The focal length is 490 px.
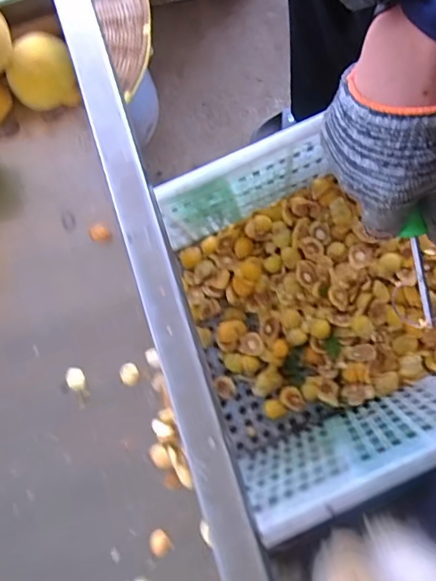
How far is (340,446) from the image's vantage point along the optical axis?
615mm

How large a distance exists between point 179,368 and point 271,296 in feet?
1.461

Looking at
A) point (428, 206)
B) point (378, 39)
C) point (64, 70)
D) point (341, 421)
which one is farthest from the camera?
point (341, 421)

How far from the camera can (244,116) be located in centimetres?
81.1

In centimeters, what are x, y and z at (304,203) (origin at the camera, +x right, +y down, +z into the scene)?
(13.2, -13.5, 72.5)

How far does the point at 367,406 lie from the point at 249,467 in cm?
18.2

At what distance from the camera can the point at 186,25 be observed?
0.816 metres

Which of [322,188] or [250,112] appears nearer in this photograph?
[322,188]

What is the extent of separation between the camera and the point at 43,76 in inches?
14.80

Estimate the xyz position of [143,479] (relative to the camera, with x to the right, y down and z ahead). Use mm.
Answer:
(-51, 131, 394)

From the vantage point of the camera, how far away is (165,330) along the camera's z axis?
1.113ft

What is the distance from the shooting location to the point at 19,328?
40.8cm

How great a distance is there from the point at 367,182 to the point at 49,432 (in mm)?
296

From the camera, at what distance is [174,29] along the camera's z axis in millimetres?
813

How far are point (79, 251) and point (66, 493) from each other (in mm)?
176

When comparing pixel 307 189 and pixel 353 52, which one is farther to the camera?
pixel 307 189

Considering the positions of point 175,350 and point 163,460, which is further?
point 163,460

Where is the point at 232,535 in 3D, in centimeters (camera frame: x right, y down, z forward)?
(1.1, 14.4, 33.6)

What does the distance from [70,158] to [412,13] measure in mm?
283

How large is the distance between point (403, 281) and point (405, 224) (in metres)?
0.383

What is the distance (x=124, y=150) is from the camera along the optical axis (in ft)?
1.126

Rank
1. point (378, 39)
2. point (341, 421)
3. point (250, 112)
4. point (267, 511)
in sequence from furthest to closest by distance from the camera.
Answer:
point (250, 112) → point (341, 421) → point (267, 511) → point (378, 39)

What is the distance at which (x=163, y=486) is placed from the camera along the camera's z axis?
390 mm
